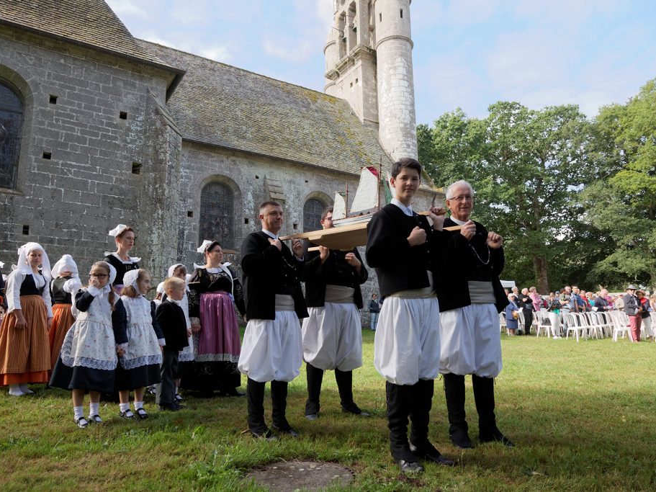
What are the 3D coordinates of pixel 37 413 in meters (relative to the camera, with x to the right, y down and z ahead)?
(-2.99, 1.72, 4.72)

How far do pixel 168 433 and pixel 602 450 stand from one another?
3.43m

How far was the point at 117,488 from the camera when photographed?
2.79 m

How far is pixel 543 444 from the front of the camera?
3.71 metres

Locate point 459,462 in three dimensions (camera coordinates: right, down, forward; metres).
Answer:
(0.91, 1.50, 3.26)

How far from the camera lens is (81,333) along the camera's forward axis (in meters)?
4.50

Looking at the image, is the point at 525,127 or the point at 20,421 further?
the point at 525,127

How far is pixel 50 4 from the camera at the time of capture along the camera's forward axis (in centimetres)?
1231

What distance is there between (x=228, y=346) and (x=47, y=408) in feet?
6.79

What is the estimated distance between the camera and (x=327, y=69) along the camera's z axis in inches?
1168

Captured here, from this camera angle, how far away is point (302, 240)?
4.28 meters

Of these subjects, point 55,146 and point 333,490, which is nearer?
point 333,490

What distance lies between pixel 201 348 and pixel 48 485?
10.2 ft

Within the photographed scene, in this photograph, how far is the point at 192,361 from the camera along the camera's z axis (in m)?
5.86

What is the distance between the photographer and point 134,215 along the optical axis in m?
12.1

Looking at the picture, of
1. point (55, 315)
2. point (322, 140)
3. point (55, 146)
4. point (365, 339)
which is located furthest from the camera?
point (322, 140)

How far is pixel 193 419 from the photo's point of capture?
4.52 m

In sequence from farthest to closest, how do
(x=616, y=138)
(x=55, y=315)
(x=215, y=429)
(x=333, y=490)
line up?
(x=616, y=138) → (x=55, y=315) → (x=215, y=429) → (x=333, y=490)

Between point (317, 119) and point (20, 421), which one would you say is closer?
point (20, 421)

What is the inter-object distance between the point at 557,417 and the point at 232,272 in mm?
4330

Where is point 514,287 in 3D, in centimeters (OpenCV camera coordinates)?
(766, 169, 1939)

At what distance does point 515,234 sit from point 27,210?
97.4ft

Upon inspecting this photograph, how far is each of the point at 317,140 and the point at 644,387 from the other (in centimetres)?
1767
